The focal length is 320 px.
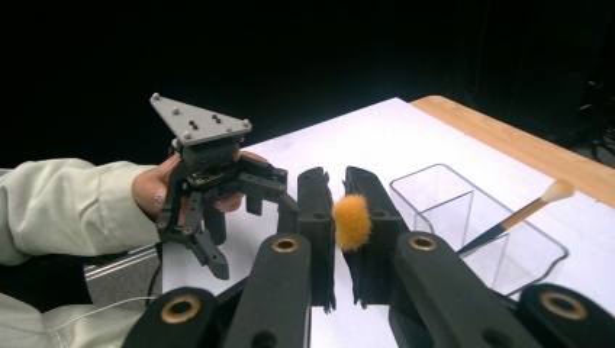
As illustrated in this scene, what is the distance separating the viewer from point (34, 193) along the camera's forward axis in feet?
1.207

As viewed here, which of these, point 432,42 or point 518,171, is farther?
point 432,42

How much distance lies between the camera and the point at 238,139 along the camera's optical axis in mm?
305

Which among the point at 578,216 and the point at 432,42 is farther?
the point at 432,42

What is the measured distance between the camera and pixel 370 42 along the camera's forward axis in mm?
1001

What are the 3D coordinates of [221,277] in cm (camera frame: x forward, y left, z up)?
(24.0, 6.5, -7.9)

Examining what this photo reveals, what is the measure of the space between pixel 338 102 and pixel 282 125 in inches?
8.15

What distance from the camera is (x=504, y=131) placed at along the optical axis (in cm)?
54.4

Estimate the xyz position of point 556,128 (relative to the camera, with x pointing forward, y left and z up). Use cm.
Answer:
(150.3, -120.4, 22.5)

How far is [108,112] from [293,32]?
0.540 metres

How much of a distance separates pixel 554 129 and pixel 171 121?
1815 millimetres

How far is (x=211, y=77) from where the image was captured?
0.863 meters

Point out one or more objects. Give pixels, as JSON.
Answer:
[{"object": "brush", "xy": [351, 221]}]

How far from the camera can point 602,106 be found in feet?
4.720

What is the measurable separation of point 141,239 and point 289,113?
2.302ft

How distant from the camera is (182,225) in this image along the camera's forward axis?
26.4 centimetres

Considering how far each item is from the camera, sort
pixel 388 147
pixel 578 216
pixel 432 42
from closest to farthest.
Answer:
pixel 578 216
pixel 388 147
pixel 432 42

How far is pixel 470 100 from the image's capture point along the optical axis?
4.943 feet
